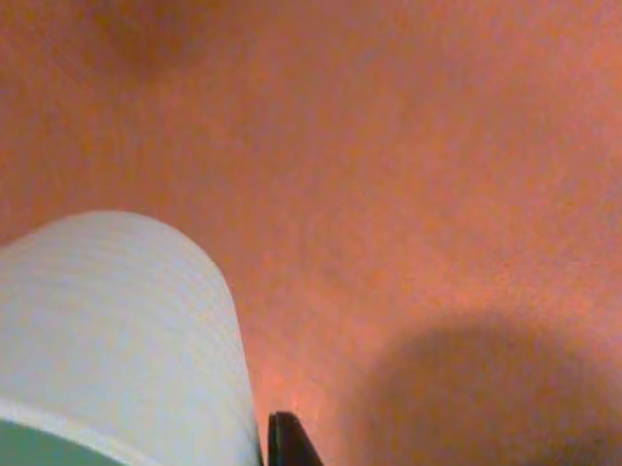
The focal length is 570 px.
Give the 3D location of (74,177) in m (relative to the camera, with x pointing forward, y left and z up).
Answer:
(0.238, 0.103, 0.024)

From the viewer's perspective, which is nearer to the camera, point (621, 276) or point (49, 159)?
point (621, 276)

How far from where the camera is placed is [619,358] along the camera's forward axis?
0.217 m

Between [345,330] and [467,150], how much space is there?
8.4 cm

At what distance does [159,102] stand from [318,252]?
9.2 cm

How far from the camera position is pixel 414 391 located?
0.731 ft

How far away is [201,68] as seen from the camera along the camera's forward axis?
0.769 feet

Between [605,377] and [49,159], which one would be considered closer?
[605,377]

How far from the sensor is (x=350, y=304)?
0.226 metres

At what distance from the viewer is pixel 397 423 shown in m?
0.223

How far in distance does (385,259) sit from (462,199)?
37mm

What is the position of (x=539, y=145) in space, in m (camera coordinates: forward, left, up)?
(0.221, -0.085, 0.033)

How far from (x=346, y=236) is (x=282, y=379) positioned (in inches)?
2.49

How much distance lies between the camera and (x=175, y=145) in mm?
234

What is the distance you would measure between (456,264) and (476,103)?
62 mm

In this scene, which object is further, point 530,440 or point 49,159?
point 49,159

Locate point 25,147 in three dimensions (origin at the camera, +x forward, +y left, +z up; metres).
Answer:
(0.241, 0.126, 0.038)

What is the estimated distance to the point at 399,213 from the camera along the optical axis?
0.225 meters

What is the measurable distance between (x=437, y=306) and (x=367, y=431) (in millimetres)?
57

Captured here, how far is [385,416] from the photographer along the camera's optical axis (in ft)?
0.734

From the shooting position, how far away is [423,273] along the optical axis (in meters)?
0.224
